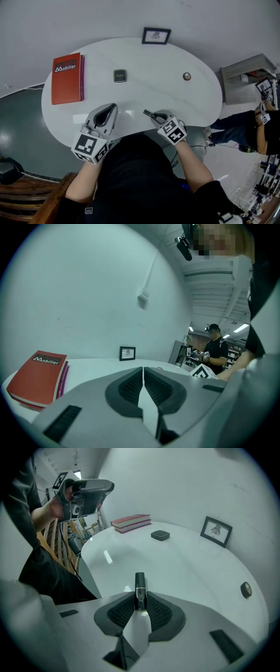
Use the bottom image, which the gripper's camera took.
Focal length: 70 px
Prompt: Report the point-to-point distance between pixel (141, 535) and the black lipstick tube seen at (140, 587).
Response: Approximately 27.7 centimeters.

Prompt: Order the black lipstick tube seen at (140, 587) and pixel (124, 552) by distance to the camera: which is closest?
Response: The nearer one is the black lipstick tube seen at (140, 587).

Prompt: What depth does the camera see pixel (120, 585) at?
Response: Roughly 14.6 centimeters.

Prompt: Camera-to-pixel (164, 538) range?
Response: It's roughly 26.6 centimeters from the lens.

Prompt: in the picture how much farther away pixel (141, 535) is than pixel (136, 542)
Response: By about 5.2 centimeters.

Prompt: Could you check if pixel (80, 569) is closer to the camera than 310 centimeters?
Response: yes

Prompt: Camera-to-pixel (136, 506) range?
Response: Pixel (136, 506) sits about 64.1 centimeters away.

